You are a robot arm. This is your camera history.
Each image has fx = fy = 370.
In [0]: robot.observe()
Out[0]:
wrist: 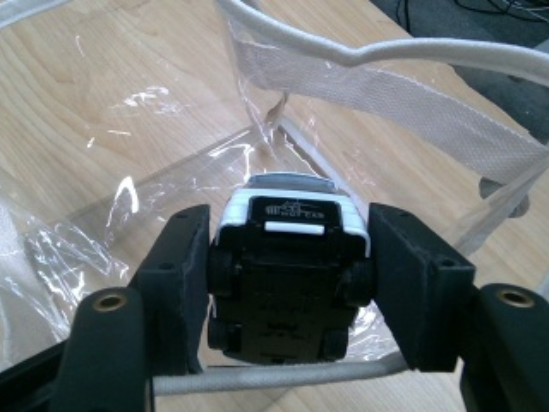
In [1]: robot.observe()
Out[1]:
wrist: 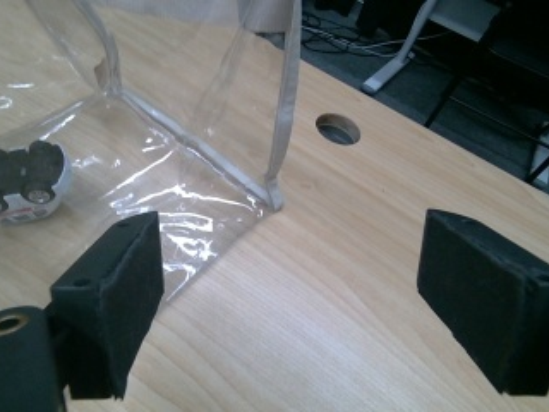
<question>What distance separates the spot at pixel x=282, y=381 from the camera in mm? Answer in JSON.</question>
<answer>{"estimate_mm": 228}</answer>
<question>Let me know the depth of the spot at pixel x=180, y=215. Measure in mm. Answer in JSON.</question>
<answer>{"estimate_mm": 282}</answer>
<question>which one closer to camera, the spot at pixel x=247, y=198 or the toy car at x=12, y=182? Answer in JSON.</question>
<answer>{"estimate": "toy car at x=12, y=182"}</answer>
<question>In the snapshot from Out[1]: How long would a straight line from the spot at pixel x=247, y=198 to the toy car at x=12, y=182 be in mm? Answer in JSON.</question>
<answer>{"estimate_mm": 164}</answer>
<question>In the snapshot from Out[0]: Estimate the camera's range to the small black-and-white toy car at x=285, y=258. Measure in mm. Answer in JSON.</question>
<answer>{"estimate_mm": 95}</answer>
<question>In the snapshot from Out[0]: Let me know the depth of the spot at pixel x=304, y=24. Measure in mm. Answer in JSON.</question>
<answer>{"estimate_mm": 411}</answer>
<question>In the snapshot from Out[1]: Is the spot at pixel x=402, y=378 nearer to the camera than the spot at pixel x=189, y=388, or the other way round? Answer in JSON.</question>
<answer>{"estimate": "spot at pixel x=189, y=388"}</answer>
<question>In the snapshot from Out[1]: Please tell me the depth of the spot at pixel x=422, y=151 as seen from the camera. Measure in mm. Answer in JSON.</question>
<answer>{"estimate_mm": 402}</answer>
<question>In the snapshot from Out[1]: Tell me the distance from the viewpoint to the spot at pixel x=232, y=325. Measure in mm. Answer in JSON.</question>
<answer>{"estimate_mm": 242}</answer>
